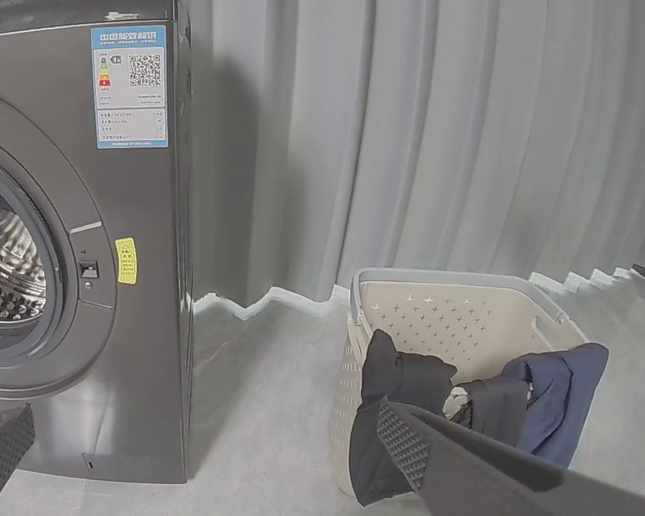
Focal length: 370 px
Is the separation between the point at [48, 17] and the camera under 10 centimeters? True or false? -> False.
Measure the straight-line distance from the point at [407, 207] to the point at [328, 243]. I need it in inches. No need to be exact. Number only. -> 11
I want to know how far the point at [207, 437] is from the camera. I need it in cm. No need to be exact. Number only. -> 70
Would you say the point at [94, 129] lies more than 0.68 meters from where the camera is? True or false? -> False.
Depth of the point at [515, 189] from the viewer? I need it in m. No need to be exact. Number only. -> 1.27
